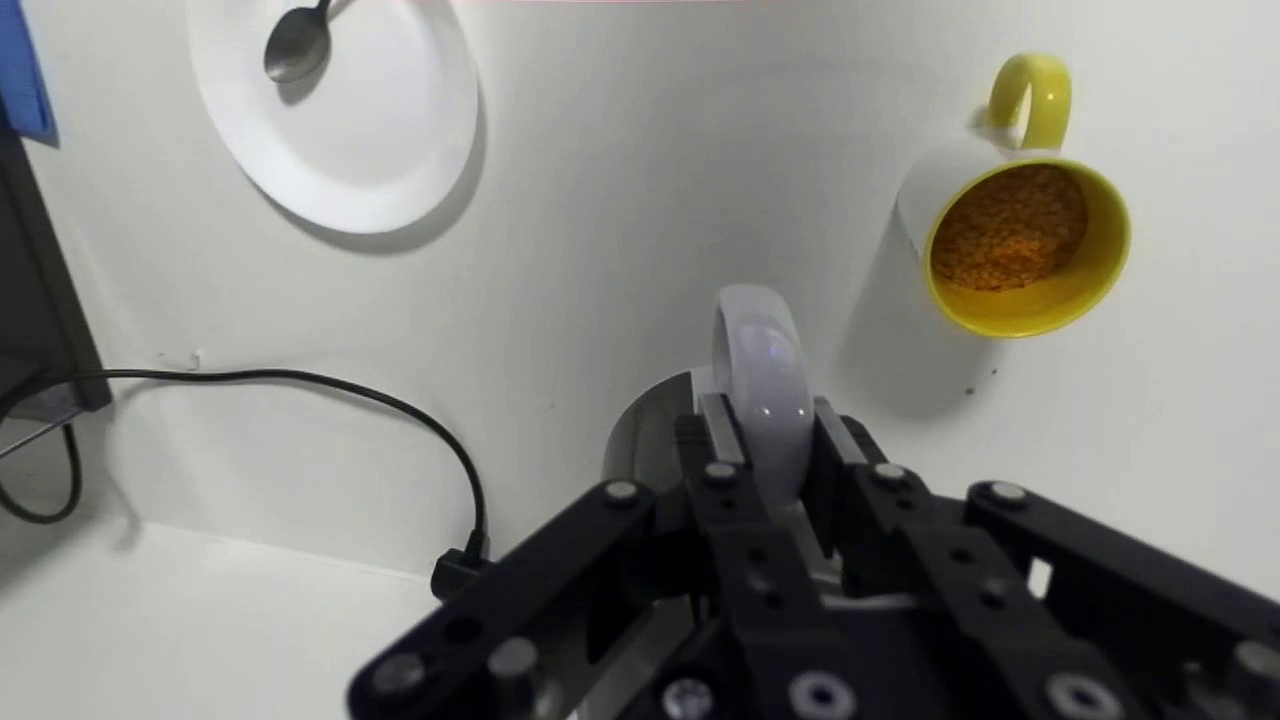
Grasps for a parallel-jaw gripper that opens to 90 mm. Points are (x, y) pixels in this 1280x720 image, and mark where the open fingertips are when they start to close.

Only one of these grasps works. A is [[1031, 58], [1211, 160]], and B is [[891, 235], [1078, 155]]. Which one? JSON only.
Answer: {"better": "B", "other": "slips"}

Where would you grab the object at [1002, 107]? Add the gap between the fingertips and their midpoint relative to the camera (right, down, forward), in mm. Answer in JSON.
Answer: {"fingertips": [[897, 244], [1104, 163]], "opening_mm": 90, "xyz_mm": [170, -71, 318]}

